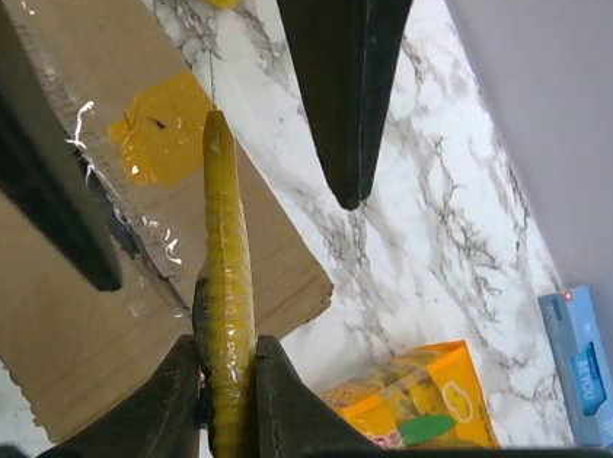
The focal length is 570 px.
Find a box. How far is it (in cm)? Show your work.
Location: (594, 416)
Endpoints: (559, 377), (607, 364)
Size in pixels = √((607 − 559)² + (377 − 364)²) = 50 px
Real size ≈ 5.0 cm
Depth = focal length × real size ÷ size in pixels = 570 × 5.0 ÷ 50 = 57.0 cm
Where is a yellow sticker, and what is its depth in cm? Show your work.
Location: (157, 134)
Endpoints: (144, 90), (186, 174)
Size in pixels = √((186 − 144)² + (174 − 90)²) = 94 px
Real size ≈ 4.8 cm
Depth = focal length × real size ÷ size in pixels = 570 × 4.8 ÷ 94 = 29.1 cm
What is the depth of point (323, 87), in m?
0.10
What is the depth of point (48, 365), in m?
0.25
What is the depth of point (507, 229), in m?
0.61
